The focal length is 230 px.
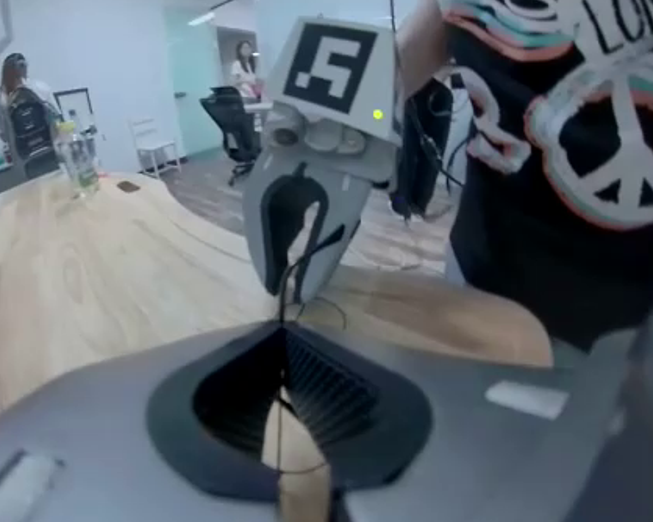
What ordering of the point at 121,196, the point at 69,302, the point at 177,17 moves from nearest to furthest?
the point at 69,302
the point at 121,196
the point at 177,17

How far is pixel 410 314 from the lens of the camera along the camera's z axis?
19.9 centimetres

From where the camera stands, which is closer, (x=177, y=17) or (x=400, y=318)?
(x=400, y=318)

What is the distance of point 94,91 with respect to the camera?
4.567 ft

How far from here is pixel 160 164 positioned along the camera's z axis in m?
2.510

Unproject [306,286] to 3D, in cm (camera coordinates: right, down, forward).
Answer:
(-1.3, 1.8, 16.9)

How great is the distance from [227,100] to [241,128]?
287mm

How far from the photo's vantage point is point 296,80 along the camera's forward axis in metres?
0.120

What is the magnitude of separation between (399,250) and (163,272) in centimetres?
148.6

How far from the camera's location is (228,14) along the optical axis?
2134 millimetres

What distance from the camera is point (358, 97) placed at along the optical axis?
113 mm

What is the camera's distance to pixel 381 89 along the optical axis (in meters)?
0.107

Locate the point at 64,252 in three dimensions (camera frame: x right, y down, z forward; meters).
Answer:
(-0.358, 0.012, 0.212)

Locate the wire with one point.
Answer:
[297,261]

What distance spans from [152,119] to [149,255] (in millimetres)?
3345

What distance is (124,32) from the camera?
50.60 inches

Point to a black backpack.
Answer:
[21,113]

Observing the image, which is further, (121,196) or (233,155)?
(233,155)

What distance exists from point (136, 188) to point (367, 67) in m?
0.528
